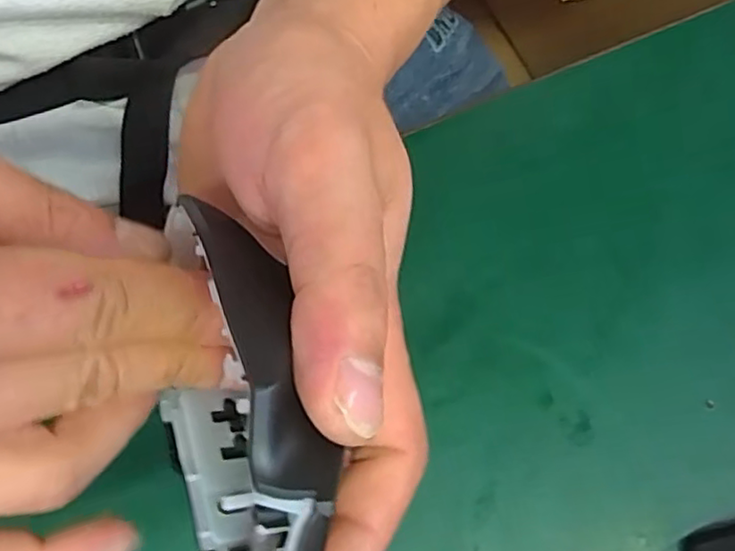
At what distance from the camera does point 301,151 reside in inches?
5.94

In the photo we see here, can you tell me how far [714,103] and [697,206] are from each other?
55 millimetres

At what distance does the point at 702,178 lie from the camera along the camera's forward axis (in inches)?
12.69

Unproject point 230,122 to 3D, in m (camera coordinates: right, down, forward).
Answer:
(-0.035, -0.038, 0.166)

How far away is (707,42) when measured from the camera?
340 mm

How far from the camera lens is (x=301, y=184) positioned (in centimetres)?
14.9

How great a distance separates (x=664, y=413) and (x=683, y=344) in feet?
0.110

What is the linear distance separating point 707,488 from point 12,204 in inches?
10.53

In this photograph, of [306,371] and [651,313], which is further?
[651,313]

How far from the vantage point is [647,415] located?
274mm

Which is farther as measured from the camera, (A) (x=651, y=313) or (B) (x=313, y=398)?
(A) (x=651, y=313)

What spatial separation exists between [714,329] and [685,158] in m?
0.085

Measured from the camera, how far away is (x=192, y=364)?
0.180 meters

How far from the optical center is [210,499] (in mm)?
172

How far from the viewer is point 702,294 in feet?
0.992

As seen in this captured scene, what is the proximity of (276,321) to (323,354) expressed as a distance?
0.016m

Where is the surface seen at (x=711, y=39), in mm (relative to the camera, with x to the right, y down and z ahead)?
(171, -117, 341)

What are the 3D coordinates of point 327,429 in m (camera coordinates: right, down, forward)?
(-0.009, 0.032, 0.132)

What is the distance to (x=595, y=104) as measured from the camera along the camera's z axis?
329 mm

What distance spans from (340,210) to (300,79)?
0.120 feet
